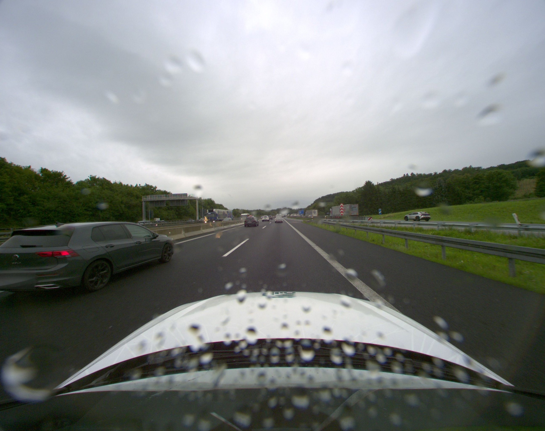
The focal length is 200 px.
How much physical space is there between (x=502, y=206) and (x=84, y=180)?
3471 inches

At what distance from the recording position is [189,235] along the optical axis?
51.8 ft

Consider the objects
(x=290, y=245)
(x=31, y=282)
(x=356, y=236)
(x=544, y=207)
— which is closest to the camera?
(x=31, y=282)

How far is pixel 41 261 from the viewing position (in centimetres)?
336

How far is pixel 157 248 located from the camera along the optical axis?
6.43 metres

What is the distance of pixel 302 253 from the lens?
8.33 metres

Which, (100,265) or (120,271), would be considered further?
(120,271)

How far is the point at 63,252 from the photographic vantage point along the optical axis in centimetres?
372

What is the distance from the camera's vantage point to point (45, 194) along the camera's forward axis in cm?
3832

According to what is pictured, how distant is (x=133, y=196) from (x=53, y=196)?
24672 millimetres

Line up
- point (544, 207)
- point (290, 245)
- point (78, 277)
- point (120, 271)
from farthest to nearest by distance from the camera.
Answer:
point (544, 207)
point (290, 245)
point (120, 271)
point (78, 277)

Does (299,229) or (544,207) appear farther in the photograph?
(544,207)

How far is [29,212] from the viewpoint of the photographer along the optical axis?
36.5m

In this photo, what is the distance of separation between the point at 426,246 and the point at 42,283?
12288 millimetres

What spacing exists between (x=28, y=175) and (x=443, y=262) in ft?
214

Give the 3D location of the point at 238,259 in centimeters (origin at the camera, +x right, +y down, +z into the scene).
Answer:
(-136, 159, 726)

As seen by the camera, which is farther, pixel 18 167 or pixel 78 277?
pixel 18 167

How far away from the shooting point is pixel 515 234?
32.0 feet

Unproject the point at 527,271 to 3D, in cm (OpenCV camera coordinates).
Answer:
(595, 134, 483)

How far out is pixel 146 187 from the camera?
7435cm

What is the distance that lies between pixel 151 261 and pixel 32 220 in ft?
166

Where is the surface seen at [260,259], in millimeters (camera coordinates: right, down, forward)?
(-557, 1573, 7141)

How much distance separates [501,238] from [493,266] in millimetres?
5674
